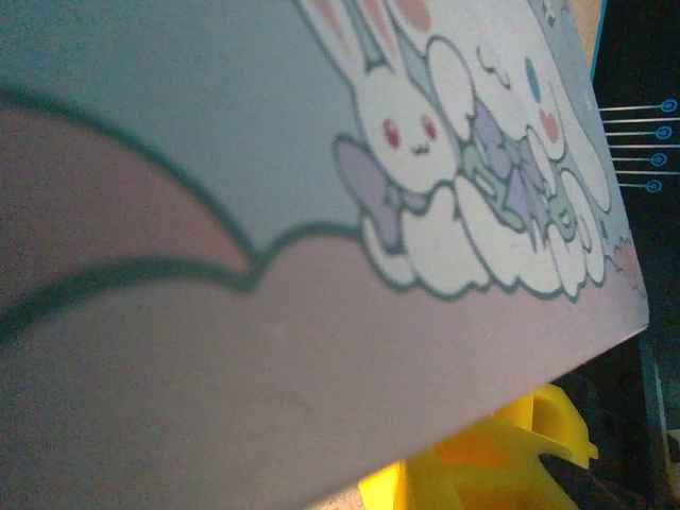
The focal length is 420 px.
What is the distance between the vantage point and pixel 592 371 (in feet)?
0.453

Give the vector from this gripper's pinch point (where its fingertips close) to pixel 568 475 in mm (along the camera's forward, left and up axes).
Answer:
(-36, -30, 4)

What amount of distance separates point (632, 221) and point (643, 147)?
0.106m

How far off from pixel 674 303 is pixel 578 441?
22.78 inches

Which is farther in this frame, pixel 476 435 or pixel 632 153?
pixel 632 153

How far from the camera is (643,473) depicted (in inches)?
4.56

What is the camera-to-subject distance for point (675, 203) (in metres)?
0.552

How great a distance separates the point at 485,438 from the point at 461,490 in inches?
0.45

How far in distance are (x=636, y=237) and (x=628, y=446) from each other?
57.0 centimetres

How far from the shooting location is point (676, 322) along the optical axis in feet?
1.783

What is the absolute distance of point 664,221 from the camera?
0.558 metres

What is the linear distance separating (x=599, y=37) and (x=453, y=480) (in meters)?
0.747

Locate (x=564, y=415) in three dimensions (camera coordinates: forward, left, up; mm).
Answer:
(113, -62, -45)

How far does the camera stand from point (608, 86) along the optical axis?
24.02 inches

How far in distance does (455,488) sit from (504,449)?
0.011 meters

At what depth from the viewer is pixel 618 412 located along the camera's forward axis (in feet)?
0.414

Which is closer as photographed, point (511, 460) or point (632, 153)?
point (511, 460)

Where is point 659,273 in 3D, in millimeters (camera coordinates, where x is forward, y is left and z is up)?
(558, -436, -26)

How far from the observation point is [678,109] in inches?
21.92

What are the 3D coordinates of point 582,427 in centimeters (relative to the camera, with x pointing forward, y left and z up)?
(11.4, -6.8, -4.8)

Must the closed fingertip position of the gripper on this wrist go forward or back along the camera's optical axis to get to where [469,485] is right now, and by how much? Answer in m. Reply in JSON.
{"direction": "back", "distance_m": 0.035}

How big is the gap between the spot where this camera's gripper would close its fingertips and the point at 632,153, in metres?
0.670

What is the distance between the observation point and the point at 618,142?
1.960ft
